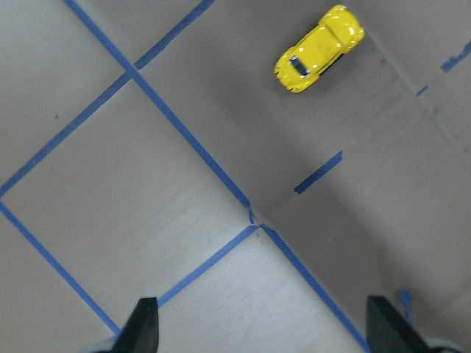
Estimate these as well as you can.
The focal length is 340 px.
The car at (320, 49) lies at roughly 37.8 centimeters from the camera.
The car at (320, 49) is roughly 4.4 centimeters across.
